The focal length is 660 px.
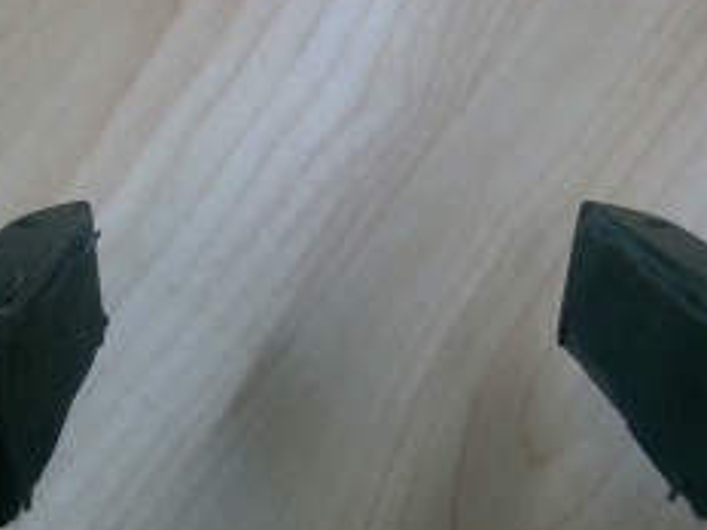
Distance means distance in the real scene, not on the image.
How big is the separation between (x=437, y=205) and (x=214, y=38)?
0.219 feet

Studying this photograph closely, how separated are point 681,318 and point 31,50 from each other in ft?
0.50

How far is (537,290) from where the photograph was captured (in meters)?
0.13

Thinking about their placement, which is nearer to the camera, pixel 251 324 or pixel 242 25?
pixel 251 324

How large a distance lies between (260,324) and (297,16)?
73 mm

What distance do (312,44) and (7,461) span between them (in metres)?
0.11

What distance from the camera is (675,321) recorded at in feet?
0.27

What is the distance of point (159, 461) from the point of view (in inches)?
4.85

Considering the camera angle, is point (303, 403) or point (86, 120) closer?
point (303, 403)

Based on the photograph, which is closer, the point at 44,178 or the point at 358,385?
the point at 358,385

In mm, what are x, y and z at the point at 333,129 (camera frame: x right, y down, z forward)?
(-5, -29, 141)

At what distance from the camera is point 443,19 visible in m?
0.15

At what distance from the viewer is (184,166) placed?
0.14 meters

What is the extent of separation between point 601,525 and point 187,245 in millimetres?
92

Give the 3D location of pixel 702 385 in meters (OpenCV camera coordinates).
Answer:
(0.038, 0.013, 0.077)

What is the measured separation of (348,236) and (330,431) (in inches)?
1.50

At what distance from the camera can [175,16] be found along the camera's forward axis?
0.15 meters

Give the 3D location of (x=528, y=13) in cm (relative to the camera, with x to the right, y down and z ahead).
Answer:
(3.7, -5.4, 14.5)

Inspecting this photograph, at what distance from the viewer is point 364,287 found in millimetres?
130

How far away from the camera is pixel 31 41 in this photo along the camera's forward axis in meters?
0.16

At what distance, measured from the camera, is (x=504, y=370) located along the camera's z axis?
4.85 inches
